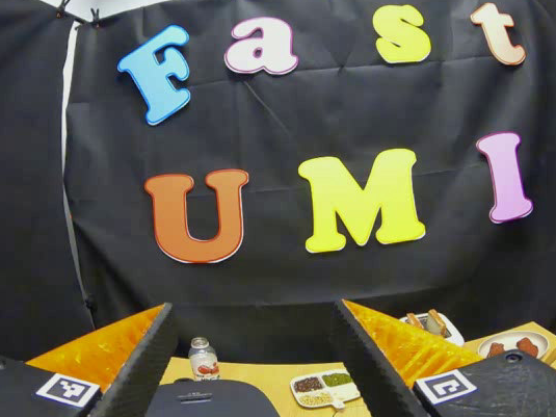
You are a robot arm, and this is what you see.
Q1. Compute the depth of the spot at (x=215, y=209) in camera coordinates.
A1. The distance between the lens and the spot at (x=215, y=209) is 0.949 metres.

Q2. Given the spot at (x=174, y=5) and the spot at (x=492, y=308), return the one closer to the camera.
A2. In the depth comparison of the spot at (x=174, y=5) and the spot at (x=492, y=308), the closer one is the spot at (x=492, y=308).

Q3. Estimate the true distance between the spot at (x=386, y=190) and the spot at (x=265, y=182).
A3. The spot at (x=386, y=190) and the spot at (x=265, y=182) are 0.336 metres apart.

Q4. How far does the spot at (x=265, y=182) lie from the point of view of this shot?
A4. The distance from the camera to the spot at (x=265, y=182) is 0.931 metres.

Q5. Which is the closer of the two, the spot at (x=386, y=190) or the spot at (x=386, y=328)?
A5. Between the spot at (x=386, y=190) and the spot at (x=386, y=328), the one closer to the camera is the spot at (x=386, y=328).

Q6. Depth reading at the spot at (x=179, y=79)?
A6. In this image, the depth of the spot at (x=179, y=79) is roughly 0.963 metres.

